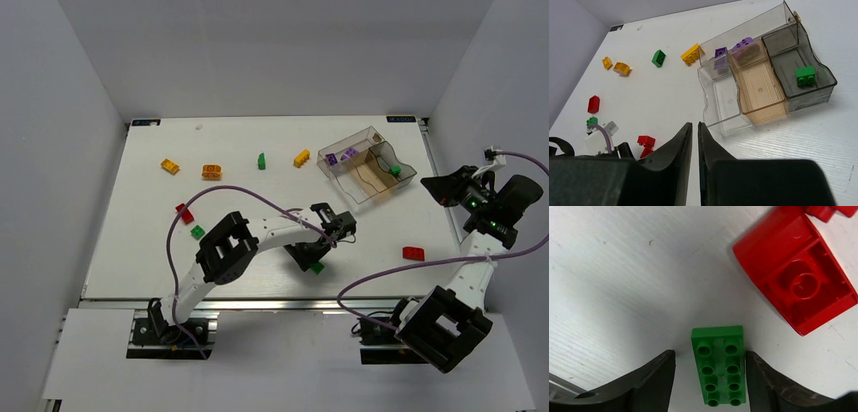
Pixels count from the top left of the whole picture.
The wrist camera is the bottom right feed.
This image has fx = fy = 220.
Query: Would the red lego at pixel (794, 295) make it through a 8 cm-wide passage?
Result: Yes.
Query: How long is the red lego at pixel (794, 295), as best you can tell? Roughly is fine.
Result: ~6 cm.
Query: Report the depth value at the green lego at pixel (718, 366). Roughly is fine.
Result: ~15 cm.
